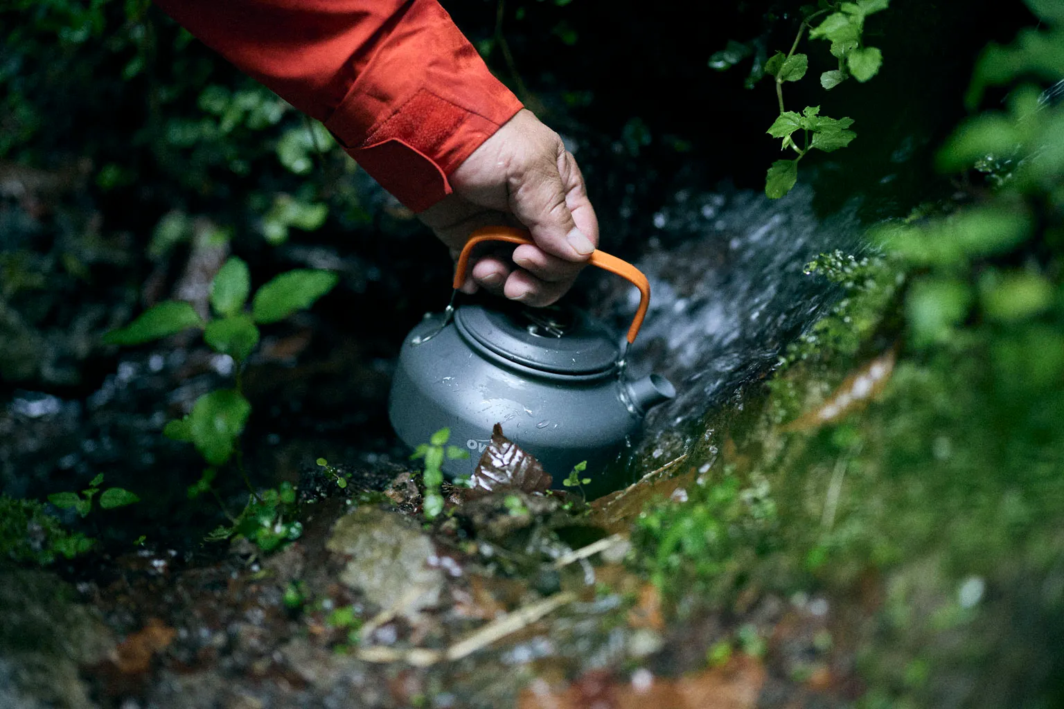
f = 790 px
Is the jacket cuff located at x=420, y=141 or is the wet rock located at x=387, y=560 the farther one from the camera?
The jacket cuff, by depth.
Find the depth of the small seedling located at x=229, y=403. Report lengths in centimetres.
The depth is 37.0 cm.
